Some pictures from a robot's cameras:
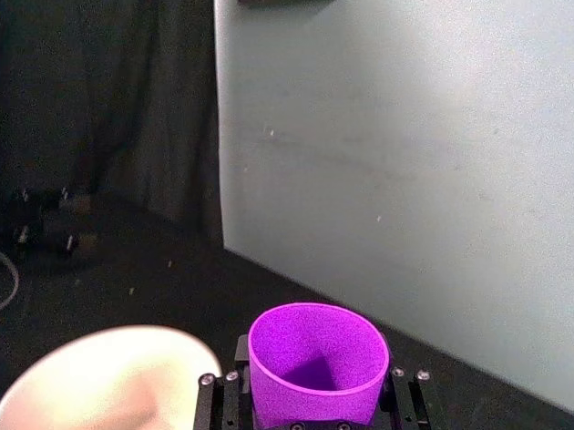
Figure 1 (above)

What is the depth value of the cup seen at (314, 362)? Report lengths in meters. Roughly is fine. 0.16 m
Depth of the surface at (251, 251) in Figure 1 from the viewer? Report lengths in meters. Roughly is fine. 1.05 m
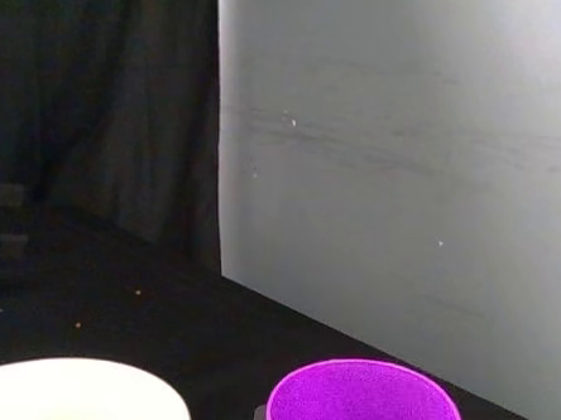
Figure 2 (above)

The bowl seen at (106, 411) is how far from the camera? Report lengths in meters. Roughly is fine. 0.27 m
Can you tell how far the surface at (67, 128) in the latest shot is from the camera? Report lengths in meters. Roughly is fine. 0.90 m
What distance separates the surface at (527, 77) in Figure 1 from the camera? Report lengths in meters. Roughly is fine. 0.57 m
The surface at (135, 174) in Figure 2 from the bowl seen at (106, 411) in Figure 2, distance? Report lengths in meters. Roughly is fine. 0.76 m
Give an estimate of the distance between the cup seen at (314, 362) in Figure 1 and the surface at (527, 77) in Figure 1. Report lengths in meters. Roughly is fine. 0.62 m
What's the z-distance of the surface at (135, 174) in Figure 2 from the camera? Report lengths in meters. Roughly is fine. 0.99 m
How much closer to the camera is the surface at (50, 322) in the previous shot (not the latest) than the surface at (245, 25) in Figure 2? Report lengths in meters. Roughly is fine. 0.55 m
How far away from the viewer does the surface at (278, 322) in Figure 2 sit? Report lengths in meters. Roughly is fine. 0.51 m
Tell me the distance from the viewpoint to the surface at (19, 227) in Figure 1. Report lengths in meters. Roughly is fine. 0.38 m
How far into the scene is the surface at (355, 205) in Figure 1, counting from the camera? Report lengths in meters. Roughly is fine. 0.80 m
